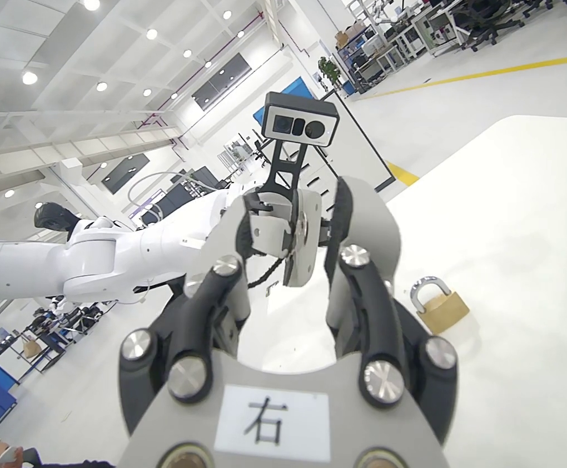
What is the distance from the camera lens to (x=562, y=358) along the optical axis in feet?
0.648

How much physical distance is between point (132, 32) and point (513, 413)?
522.1 centimetres

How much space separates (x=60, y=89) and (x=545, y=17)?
627.6 centimetres

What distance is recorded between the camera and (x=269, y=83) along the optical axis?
5062 mm

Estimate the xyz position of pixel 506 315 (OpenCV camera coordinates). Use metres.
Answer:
(0.203, 0.074, 0.248)

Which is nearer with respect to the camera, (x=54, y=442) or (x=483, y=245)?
(x=483, y=245)

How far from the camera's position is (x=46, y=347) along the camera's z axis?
4214mm

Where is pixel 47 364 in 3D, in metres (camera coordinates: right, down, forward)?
(-3.790, 2.135, 4.213)

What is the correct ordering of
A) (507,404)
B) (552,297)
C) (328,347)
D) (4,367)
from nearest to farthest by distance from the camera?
(507,404) → (552,297) → (328,347) → (4,367)

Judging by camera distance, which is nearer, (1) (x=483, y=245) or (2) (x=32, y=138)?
(1) (x=483, y=245)

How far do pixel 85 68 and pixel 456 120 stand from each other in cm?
492.3

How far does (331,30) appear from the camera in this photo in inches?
158.89

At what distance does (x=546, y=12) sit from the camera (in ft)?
7.960

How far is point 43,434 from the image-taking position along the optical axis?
2667 mm

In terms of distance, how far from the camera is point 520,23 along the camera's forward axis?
2629 mm

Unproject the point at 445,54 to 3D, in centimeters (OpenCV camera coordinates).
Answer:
(265.8, -289.3, 388.8)

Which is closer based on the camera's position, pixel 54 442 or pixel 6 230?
pixel 54 442

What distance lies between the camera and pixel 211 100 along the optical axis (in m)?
5.266

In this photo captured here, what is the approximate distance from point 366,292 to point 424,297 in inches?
11.59

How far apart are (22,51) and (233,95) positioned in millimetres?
3340

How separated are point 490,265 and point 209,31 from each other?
6.213 meters

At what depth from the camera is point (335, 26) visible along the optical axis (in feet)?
13.097

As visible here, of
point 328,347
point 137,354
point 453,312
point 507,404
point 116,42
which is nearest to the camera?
point 137,354
